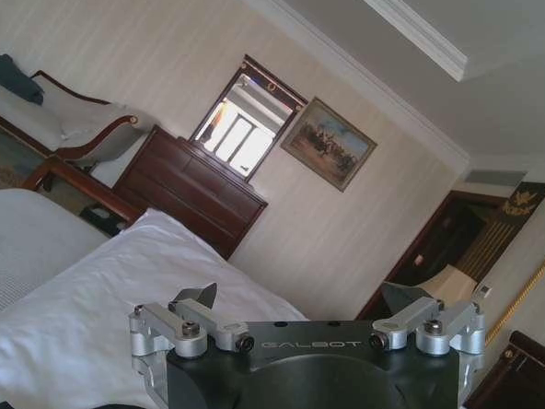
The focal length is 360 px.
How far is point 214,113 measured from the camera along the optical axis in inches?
134.78

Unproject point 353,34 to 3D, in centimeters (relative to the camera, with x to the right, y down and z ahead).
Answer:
(68.6, -142.8, 303.7)

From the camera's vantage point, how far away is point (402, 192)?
3.725m

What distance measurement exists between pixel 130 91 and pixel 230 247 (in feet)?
5.605

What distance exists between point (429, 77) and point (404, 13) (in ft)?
2.000

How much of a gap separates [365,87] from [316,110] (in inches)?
21.37

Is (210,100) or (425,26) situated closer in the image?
(425,26)

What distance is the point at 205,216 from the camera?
3.124m

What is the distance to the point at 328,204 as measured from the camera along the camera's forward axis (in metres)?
3.670

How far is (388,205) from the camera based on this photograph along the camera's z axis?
146.77 inches

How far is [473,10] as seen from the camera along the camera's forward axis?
2.166 m

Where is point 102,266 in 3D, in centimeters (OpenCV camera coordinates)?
(-44.6, 16.4, 96.3)

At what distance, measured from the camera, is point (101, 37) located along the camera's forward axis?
328.7 centimetres

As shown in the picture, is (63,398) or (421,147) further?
(421,147)

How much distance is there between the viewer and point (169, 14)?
331.7 cm

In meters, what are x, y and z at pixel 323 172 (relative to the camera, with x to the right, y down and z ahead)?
(0.512, -0.315, 3.619)

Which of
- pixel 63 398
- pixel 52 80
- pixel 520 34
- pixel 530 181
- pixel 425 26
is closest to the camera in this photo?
pixel 63 398

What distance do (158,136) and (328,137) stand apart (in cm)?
159.3

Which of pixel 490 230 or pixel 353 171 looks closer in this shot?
pixel 490 230

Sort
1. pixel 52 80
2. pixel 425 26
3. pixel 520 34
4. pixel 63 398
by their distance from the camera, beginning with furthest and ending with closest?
pixel 52 80
pixel 425 26
pixel 520 34
pixel 63 398

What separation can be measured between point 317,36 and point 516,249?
2.466 meters

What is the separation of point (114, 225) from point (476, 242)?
2908 millimetres

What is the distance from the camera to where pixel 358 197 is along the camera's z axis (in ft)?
12.106
